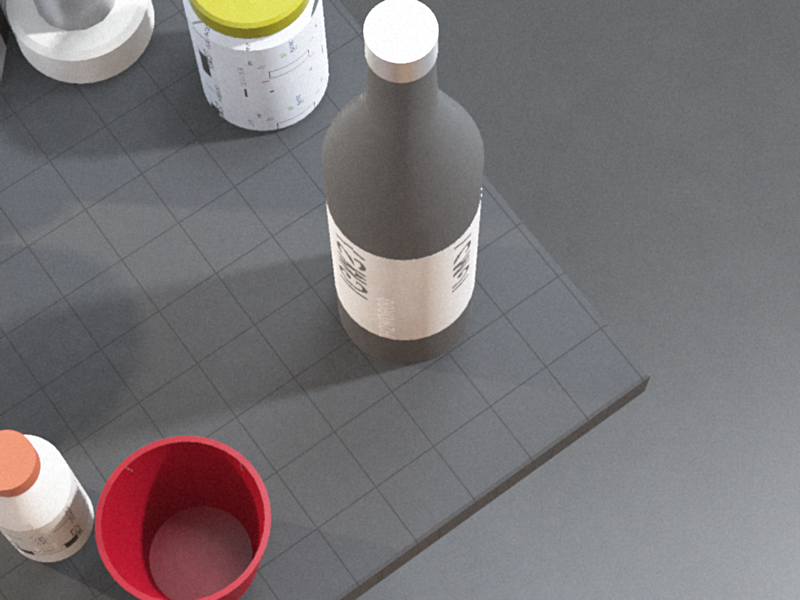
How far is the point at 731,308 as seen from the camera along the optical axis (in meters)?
1.881

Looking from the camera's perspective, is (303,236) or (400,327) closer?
(400,327)

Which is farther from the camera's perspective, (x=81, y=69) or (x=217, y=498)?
(x=81, y=69)

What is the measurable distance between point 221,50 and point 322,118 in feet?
0.350

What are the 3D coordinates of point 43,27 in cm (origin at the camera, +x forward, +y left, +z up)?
(102.1, 20.7, 15.8)

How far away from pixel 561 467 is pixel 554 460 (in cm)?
1.0

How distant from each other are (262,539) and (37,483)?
11.3cm

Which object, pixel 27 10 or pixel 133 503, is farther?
pixel 27 10

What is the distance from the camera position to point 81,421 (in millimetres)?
969

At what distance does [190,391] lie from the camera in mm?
975

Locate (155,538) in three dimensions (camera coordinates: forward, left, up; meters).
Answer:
(0.941, 0.131, -0.128)

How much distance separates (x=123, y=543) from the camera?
0.896 m

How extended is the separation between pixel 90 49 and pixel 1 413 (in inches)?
8.51

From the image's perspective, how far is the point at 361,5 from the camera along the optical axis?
2.022 meters

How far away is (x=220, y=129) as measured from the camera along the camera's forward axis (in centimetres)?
103.5

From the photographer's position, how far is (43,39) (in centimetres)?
101.8

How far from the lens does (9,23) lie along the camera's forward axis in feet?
3.476
